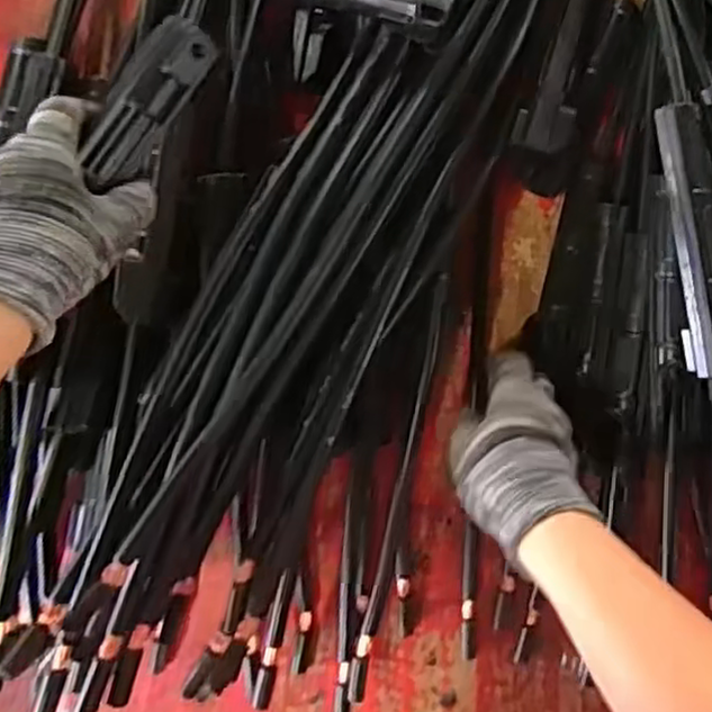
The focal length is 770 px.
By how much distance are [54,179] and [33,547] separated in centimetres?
25.1

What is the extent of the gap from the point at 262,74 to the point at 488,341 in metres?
0.241

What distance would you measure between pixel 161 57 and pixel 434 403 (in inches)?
11.03

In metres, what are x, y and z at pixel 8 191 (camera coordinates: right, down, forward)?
(-0.145, -0.074, 0.356)

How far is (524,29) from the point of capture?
469mm

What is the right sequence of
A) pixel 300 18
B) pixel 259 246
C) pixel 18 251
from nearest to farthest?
pixel 18 251, pixel 259 246, pixel 300 18

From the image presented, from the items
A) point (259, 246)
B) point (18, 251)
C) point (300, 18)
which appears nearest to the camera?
point (18, 251)

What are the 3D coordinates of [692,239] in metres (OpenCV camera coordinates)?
(0.186, -0.063, 0.395)

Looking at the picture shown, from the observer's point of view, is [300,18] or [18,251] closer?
[18,251]

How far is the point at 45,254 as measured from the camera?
0.349m

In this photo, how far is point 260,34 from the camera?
1.695 feet

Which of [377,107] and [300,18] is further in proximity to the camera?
[300,18]

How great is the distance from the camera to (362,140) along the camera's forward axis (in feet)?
1.480

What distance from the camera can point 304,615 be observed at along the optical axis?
55.8 cm

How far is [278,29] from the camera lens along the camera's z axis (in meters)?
0.518

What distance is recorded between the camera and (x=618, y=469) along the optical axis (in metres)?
0.484

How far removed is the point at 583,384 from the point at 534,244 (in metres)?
0.106

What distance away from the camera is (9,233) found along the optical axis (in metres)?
0.347

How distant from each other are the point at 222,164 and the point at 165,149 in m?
0.041

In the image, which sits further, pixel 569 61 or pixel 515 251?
pixel 515 251

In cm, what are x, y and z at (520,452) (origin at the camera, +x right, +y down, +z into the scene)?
(9.0, 5.0, 41.9)

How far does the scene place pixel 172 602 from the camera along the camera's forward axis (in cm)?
46.2

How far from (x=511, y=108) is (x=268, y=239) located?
17.6 cm
